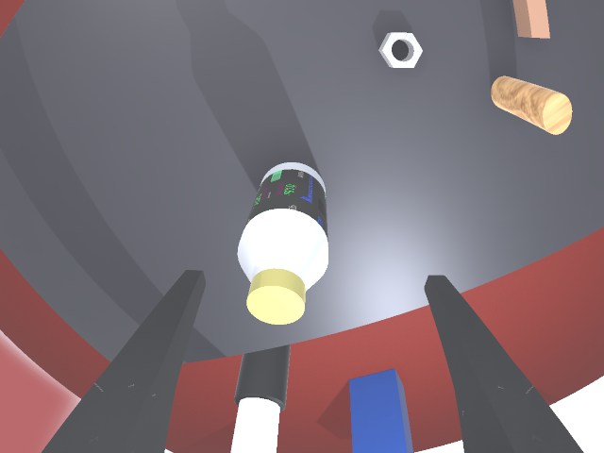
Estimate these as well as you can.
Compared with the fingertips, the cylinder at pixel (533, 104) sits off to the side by 142 mm right.
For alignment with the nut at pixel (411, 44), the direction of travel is right.
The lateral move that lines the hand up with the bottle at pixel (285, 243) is 16 mm left.
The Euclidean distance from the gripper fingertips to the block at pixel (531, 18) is 243 mm.
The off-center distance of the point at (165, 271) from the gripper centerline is 163 mm left.
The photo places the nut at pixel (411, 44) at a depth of 177 mm.
